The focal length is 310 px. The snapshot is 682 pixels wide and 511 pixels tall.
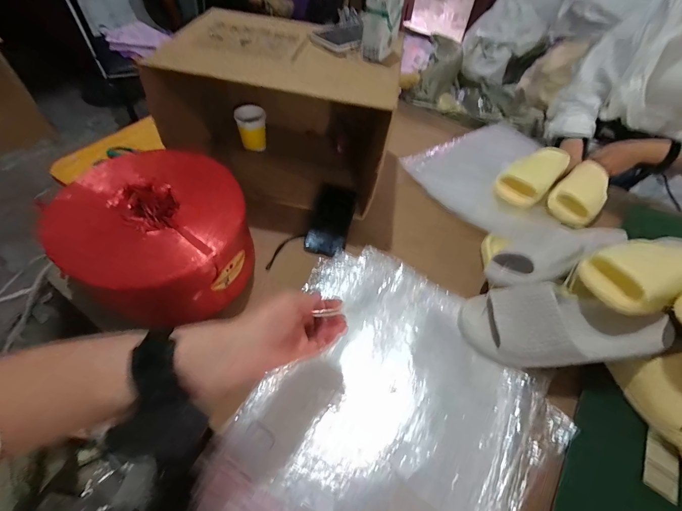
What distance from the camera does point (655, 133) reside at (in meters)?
0.84

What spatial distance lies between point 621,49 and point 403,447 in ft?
3.70

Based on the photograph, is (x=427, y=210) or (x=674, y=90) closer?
(x=427, y=210)

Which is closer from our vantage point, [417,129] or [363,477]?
[363,477]

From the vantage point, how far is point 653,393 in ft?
1.40

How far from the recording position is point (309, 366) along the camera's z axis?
43.1cm

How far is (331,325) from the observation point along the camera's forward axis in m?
0.38

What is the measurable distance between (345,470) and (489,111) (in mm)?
1407

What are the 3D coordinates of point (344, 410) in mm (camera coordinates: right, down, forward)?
(5, 202, 408)

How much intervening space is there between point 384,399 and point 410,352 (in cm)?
8.2

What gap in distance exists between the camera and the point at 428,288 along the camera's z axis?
0.54 m

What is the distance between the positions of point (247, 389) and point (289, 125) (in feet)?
2.28

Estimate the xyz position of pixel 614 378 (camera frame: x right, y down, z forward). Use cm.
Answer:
(40.1, 18.2, 46.2)

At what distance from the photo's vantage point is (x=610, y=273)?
0.46 m

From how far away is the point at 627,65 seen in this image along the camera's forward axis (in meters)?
0.83

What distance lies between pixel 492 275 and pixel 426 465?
0.29 metres

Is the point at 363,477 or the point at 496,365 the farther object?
the point at 496,365

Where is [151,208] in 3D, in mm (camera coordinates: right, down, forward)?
(-307, -76, 510)

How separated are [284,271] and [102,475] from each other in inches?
20.33

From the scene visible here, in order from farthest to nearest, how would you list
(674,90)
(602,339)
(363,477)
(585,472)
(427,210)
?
(674,90), (427,210), (602,339), (585,472), (363,477)

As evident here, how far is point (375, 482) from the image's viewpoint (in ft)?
1.19

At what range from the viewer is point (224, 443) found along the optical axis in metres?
0.37

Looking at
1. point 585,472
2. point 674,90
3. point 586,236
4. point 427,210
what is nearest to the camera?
point 585,472
